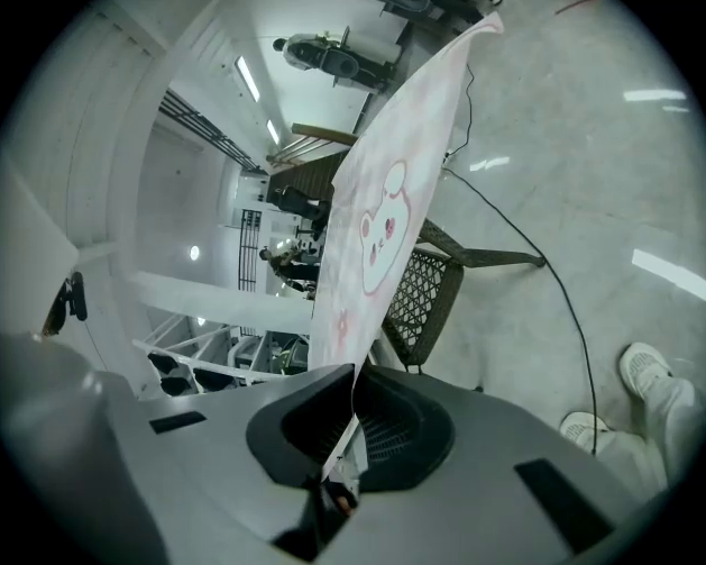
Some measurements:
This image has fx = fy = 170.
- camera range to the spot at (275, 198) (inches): 75.4
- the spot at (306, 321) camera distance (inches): 51.9
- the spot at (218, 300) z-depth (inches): 45.3
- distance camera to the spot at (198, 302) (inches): 42.8
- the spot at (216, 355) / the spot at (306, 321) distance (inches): 34.0
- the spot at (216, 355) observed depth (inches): 45.1
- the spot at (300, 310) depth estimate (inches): 52.7
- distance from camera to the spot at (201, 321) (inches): 43.1
